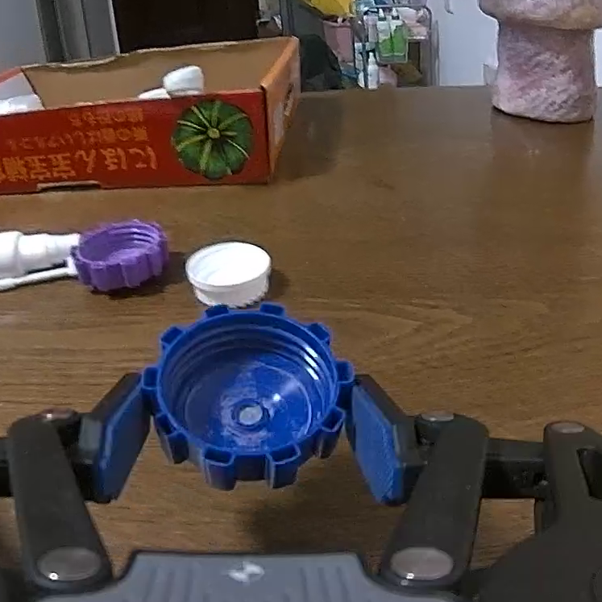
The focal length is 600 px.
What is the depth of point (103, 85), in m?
0.647
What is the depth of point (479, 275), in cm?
30.1
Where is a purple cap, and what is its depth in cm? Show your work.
Location: (118, 263)
Endpoints: (75, 264), (167, 247)
Span in pixels = sqrt((167 - 75)^2 + (264 - 247)^2) = 94 px
Real span: about 5.1 cm
Depth = focal length * real span / span in pixels = 600 * 5.1 / 94 = 32.6 cm
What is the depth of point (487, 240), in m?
0.331
